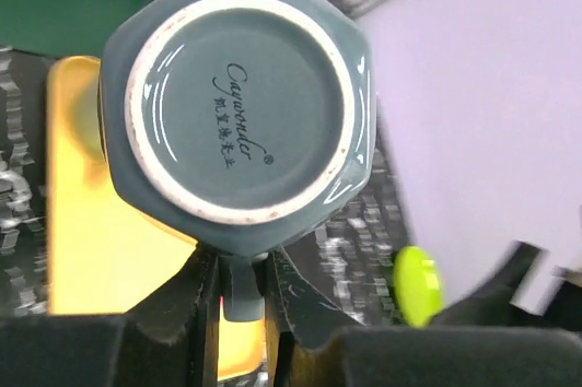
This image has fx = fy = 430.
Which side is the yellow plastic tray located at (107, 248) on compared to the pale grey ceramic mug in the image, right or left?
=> left
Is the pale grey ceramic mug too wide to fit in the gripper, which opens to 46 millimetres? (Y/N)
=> Y
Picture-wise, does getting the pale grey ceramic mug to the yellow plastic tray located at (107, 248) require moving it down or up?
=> down
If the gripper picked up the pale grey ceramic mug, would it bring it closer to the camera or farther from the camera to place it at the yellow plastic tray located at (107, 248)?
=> farther
